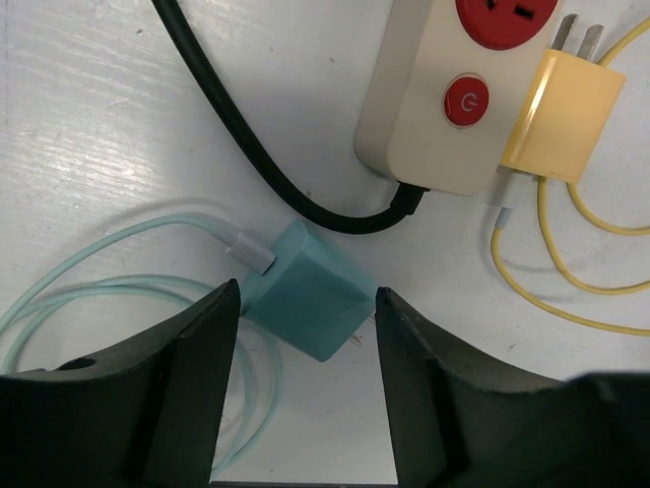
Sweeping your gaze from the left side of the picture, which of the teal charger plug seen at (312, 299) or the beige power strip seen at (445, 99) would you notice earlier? the teal charger plug
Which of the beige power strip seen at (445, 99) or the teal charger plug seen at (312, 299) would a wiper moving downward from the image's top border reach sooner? the beige power strip
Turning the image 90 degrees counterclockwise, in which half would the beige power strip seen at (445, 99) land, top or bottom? top
